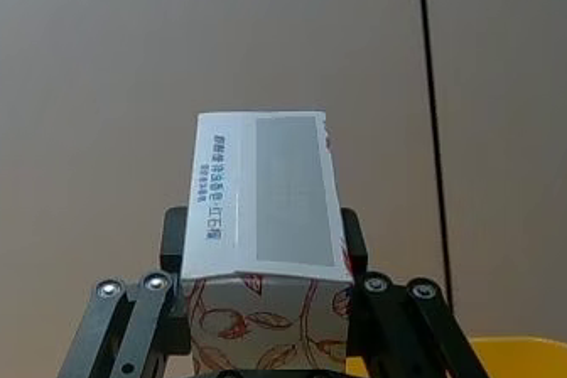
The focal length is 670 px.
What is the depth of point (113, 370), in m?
0.132
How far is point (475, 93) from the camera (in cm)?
40.8
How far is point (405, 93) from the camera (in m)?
0.414
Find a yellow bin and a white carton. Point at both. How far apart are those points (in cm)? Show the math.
Yellow bin: at (542, 377), depth ≈ 38.6 cm
White carton: at (264, 272), depth ≈ 14.0 cm
Difference in the image plane ≈ 22.0 cm
Depth difference = 38.6 - 14.0 = 24.6 cm
Distance = √(difference in the image plane² + depth difference²) = √(22.0² + 24.6²) = 33.0 cm
